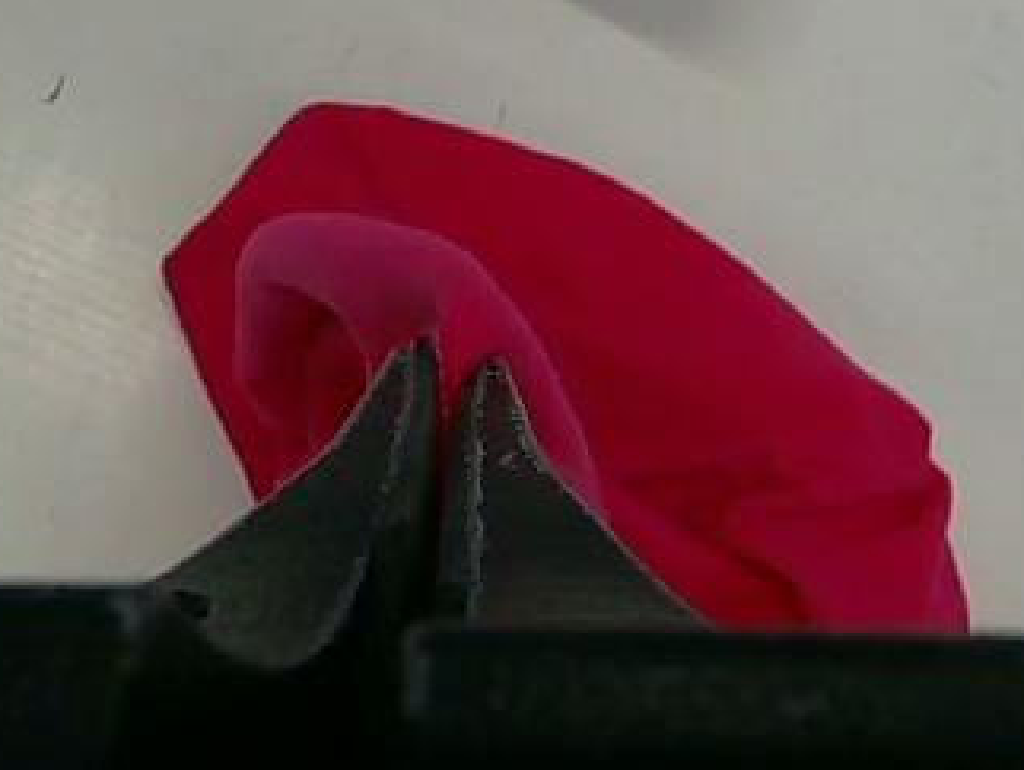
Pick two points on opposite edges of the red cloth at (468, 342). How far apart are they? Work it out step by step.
Actual size: about 30.9 cm
Opposite edges: (170, 260), (940, 472)
Size in pixels = sqrt((940 - 170)^2 + (472 - 260)^2) = 799 px
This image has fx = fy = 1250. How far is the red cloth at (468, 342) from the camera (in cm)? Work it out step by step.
Depth = focal length * actual size / size in pixels = 1250 * 30.9 / 799 = 48.3 cm
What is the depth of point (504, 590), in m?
0.08
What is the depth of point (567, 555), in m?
0.09
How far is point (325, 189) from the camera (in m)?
0.45
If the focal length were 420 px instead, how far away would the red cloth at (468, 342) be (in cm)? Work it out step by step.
Depth = focal length * actual size / size in pixels = 420 * 30.9 / 799 = 16.2 cm
